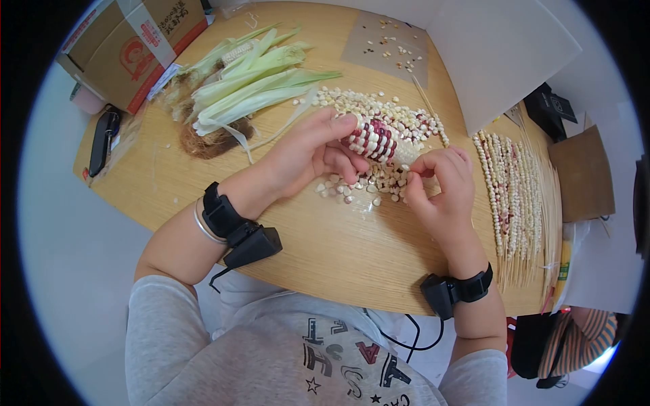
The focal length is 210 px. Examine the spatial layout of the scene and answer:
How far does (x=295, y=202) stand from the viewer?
26.4 cm

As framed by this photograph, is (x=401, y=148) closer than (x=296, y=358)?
No

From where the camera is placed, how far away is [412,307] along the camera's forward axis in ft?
0.86

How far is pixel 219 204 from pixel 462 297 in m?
0.31

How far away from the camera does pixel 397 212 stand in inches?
10.85

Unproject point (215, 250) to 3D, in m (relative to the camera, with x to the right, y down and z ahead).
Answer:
(-0.136, 0.049, 0.208)

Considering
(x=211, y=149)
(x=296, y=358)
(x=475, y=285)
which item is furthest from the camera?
(x=211, y=149)

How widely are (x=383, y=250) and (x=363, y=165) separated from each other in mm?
114

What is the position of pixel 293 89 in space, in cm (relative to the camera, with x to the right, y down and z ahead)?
(-6.2, -18.0, 27.7)

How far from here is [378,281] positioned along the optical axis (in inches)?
10.30

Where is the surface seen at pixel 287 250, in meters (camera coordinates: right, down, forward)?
(-0.059, 0.054, 0.257)

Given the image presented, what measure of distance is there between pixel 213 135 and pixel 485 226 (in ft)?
1.48

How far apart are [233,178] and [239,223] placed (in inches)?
1.93

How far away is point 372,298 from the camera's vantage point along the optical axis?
25.7 cm

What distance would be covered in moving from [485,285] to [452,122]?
0.28m

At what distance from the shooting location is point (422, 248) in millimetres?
273

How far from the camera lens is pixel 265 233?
21.0cm

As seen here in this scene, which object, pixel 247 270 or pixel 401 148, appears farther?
pixel 247 270

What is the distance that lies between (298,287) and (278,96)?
0.27 m

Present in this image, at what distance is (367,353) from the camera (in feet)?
0.70

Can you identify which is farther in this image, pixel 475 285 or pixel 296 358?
pixel 475 285

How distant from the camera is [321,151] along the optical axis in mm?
232

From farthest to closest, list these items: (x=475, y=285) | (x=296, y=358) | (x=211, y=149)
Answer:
(x=211, y=149) > (x=475, y=285) > (x=296, y=358)
